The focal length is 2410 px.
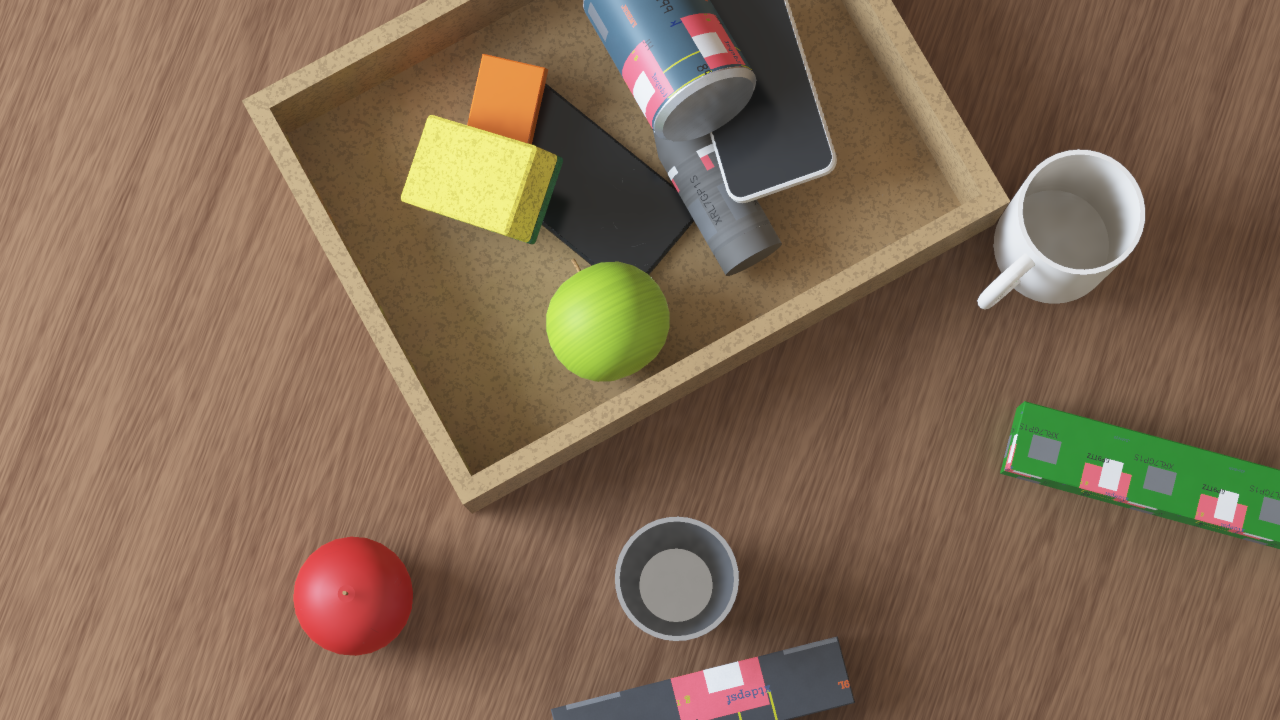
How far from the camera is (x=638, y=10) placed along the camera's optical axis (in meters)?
1.53

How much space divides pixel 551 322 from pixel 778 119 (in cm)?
19.9

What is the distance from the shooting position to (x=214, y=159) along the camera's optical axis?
1629mm

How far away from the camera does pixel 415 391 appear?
1529 mm

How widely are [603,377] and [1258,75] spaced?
49.4 cm

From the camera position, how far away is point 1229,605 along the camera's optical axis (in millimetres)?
1580

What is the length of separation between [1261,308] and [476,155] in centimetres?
53.3

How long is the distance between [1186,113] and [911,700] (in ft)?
1.44

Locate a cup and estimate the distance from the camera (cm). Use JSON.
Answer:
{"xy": [676, 578], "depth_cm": 158.2}

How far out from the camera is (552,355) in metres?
1.60

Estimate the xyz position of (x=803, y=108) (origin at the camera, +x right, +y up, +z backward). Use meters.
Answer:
(0.106, 0.164, -1.566)

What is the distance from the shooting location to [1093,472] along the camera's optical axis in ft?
5.11

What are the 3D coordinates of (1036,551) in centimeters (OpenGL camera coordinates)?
(26.1, -12.6, -158.6)

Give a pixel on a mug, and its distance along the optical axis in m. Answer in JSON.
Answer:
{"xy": [1067, 228], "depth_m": 1.613}

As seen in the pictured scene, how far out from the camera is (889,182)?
5.313ft

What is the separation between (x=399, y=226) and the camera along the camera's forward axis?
161.8 cm
